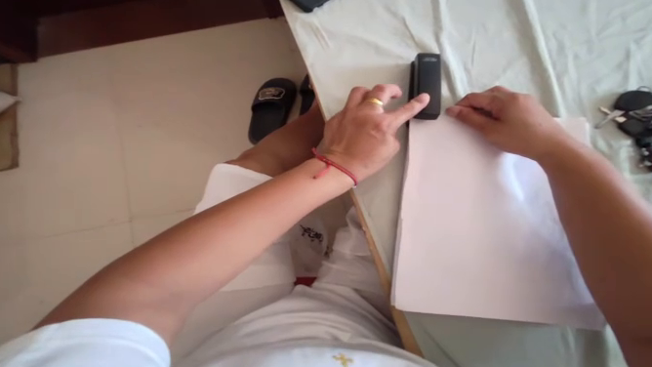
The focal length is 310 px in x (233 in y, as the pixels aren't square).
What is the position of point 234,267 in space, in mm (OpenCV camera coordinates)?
(-78, 92, 271)

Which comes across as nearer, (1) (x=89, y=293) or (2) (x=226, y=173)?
(1) (x=89, y=293)

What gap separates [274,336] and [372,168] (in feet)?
0.90

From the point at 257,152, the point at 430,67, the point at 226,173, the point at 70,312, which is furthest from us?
the point at 257,152

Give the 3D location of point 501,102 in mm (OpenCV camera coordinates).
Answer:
(181, -111, 306)

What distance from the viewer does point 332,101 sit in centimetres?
38.6

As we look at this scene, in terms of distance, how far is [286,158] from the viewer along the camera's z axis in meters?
0.54

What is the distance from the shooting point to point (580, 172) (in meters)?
0.28

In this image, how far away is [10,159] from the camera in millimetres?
1017

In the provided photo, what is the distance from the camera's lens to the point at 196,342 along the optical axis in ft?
1.22

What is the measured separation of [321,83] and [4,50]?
51.85 inches

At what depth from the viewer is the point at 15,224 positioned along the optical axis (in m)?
1.00

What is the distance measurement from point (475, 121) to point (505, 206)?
13.4 centimetres

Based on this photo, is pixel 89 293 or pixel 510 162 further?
pixel 510 162

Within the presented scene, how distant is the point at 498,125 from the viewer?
31.1 centimetres

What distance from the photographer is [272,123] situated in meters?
0.87

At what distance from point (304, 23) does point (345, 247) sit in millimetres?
455

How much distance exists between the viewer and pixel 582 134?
1.151ft

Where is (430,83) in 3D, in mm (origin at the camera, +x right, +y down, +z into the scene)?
(123, -155, 345)

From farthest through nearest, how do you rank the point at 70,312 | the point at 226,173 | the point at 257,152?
the point at 257,152 → the point at 226,173 → the point at 70,312

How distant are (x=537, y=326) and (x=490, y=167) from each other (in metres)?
0.23

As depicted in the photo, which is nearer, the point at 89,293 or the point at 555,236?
the point at 89,293

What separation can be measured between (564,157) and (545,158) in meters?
0.02
